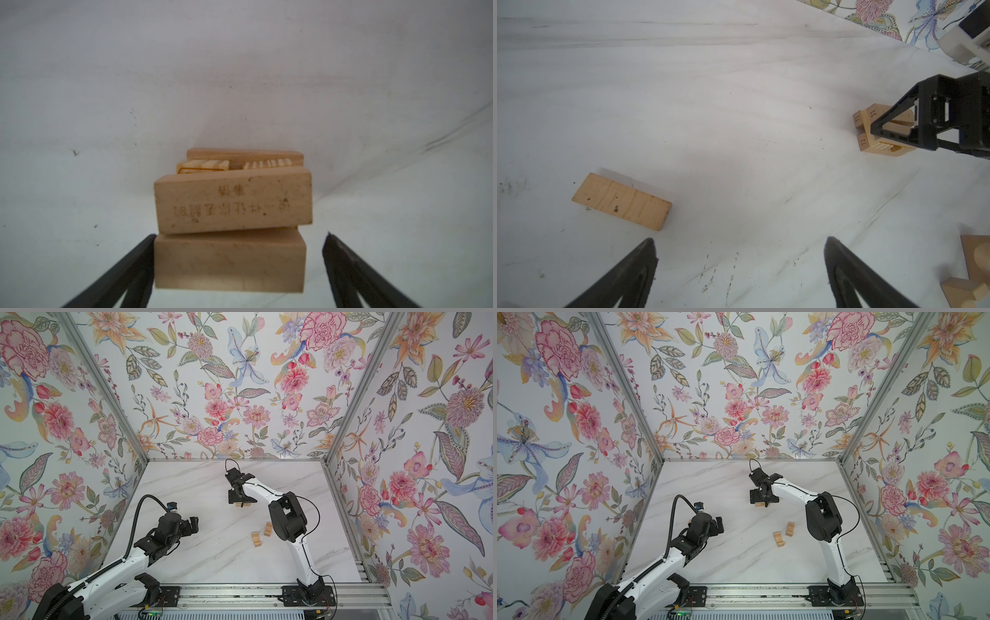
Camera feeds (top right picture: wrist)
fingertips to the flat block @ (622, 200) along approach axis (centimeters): 5.8
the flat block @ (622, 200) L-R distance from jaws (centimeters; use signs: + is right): -10.4
